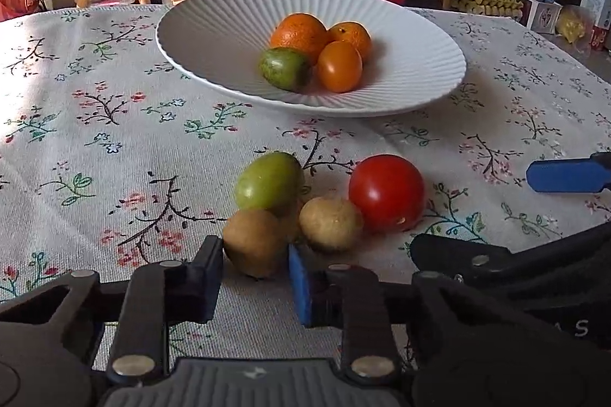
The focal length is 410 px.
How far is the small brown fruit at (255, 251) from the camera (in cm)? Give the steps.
Real size ≈ 2.6 cm
Edge pixels: (255, 210), (255, 278)
Apparent size = 278 − 210 = 68 px
Depth = focal length × real size / apparent size = 410 × 2.6 / 68 = 15.7 cm
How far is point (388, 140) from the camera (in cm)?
23.2
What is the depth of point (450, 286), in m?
0.09
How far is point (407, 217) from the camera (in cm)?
16.8
